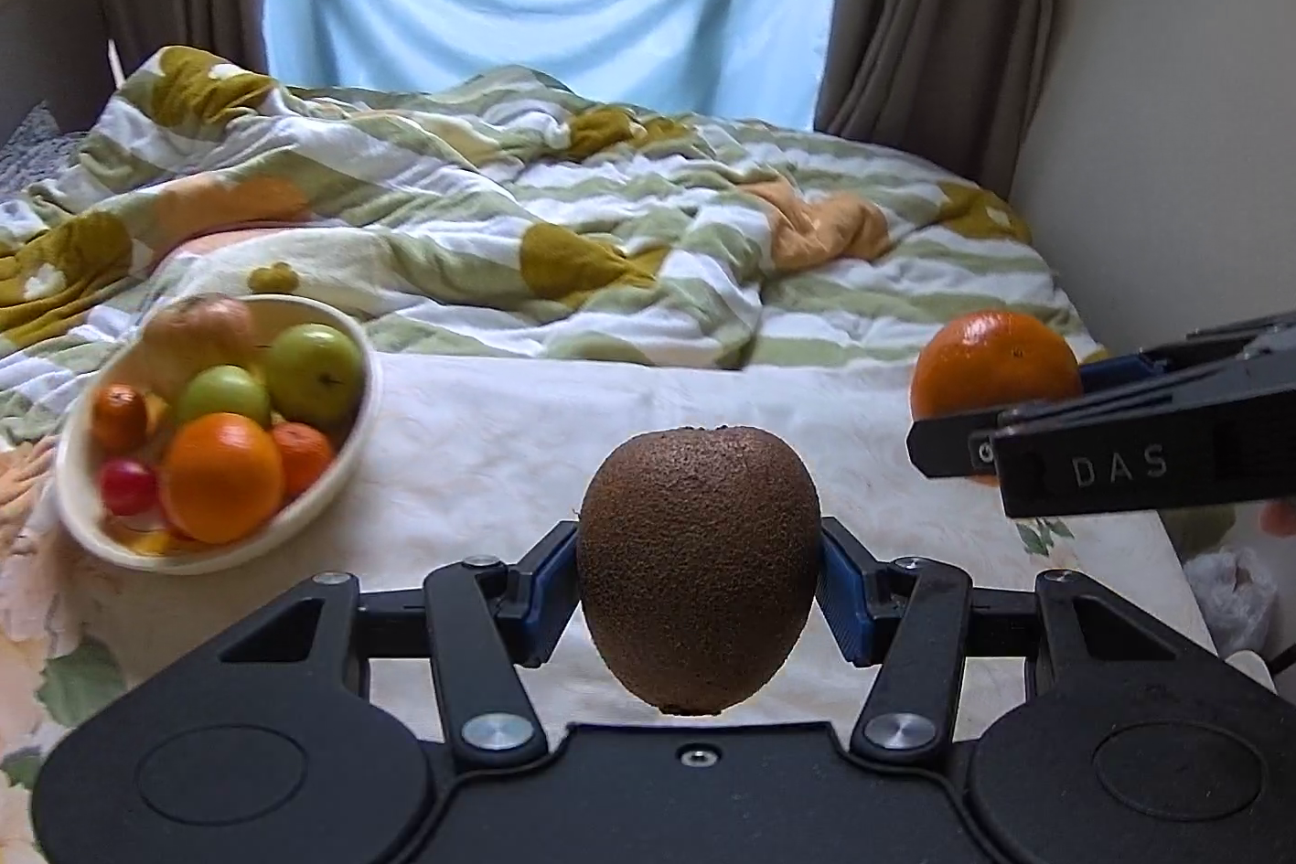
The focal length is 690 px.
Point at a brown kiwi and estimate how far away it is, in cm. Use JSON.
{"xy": [700, 565], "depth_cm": 11.5}
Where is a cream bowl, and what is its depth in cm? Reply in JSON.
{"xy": [352, 437], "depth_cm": 28.0}
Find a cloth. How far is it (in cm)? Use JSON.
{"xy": [517, 437], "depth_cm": 33.9}
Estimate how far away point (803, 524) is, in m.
0.125
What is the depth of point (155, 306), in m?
0.610
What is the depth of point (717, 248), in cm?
76.7
